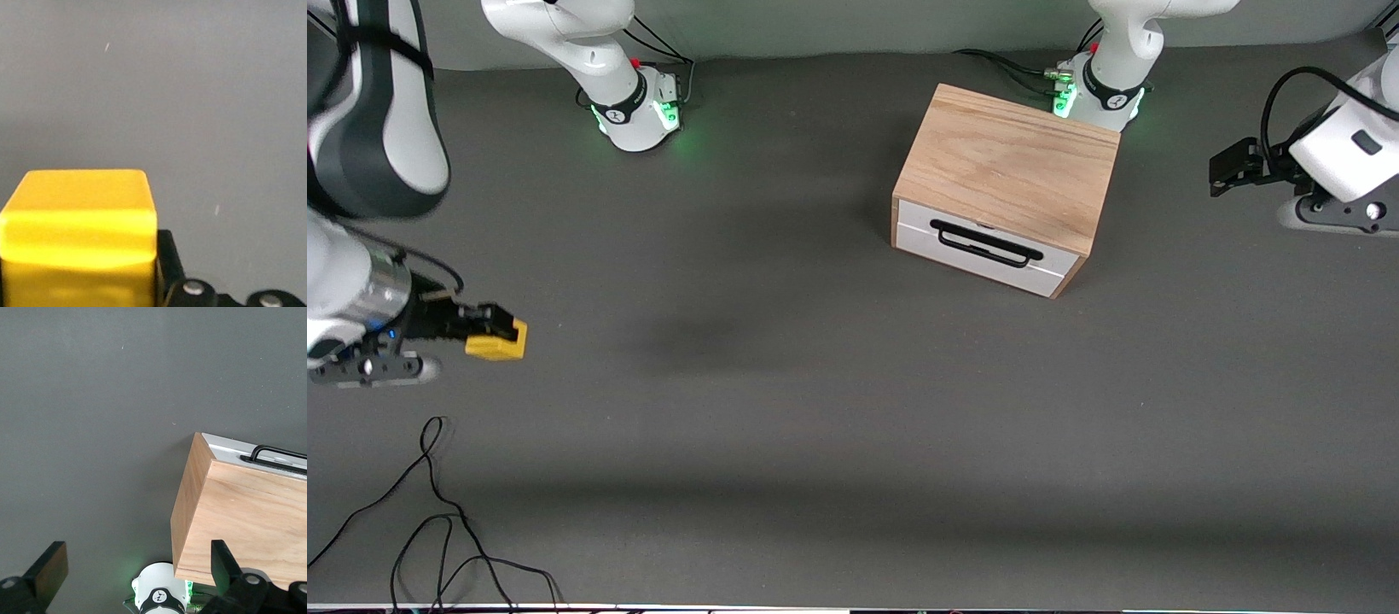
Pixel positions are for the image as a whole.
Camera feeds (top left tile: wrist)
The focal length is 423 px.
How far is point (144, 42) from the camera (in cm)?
47.1
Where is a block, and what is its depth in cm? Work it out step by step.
Pixel: (77, 264)
Edge pixels: (0, 262), (156, 262)
Size in pixels = 156 - 0 = 156 px
Physical size ≈ 4.8 cm
Distance from the camera = focal length · physical size / size in pixels = 423 · 4.8 / 156 = 13.0 cm
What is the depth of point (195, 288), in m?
0.11
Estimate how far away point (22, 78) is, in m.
0.48
